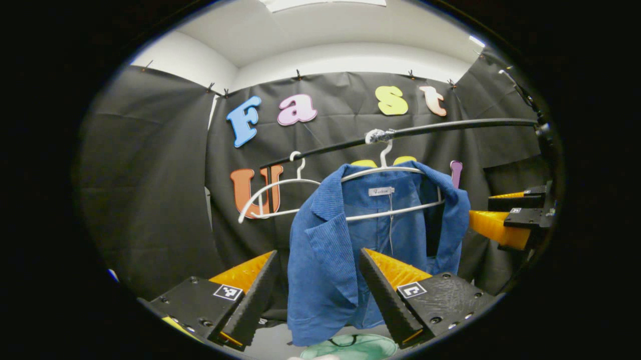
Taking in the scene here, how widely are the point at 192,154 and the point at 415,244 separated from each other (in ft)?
3.39

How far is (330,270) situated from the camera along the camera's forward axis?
9.02 inches

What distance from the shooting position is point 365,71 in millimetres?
854

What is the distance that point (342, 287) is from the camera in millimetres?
237

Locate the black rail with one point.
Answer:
(450, 126)

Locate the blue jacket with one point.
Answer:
[350, 240]

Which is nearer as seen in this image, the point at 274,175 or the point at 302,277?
the point at 302,277

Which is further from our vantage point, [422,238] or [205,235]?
[205,235]

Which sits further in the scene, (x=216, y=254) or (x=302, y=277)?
(x=216, y=254)

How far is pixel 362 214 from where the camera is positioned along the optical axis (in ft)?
0.94

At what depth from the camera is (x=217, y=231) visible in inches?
29.64

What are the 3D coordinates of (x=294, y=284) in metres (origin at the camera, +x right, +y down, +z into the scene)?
(-0.049, 0.223, 0.249)

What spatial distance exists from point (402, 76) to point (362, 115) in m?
0.56

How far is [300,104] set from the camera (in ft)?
2.56

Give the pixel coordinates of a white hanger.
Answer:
[384, 168]

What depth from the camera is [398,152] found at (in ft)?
2.31

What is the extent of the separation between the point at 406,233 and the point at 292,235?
0.23 meters

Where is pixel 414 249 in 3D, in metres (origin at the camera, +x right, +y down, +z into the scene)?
(0.197, 0.158, 0.265)

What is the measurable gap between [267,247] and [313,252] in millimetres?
598

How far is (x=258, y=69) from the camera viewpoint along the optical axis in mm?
1311
